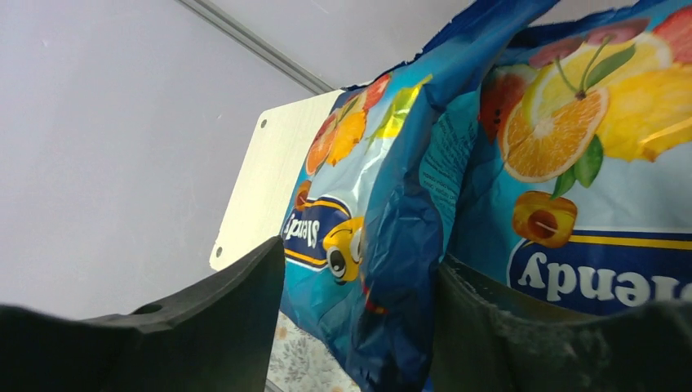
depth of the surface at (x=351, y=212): 6.9 inches.
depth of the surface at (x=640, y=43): 5.0 inches.
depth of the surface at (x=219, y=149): 31.0 inches.
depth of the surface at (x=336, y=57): 31.6 inches.
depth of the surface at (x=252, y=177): 15.7 inches.
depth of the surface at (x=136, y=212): 27.0 inches.
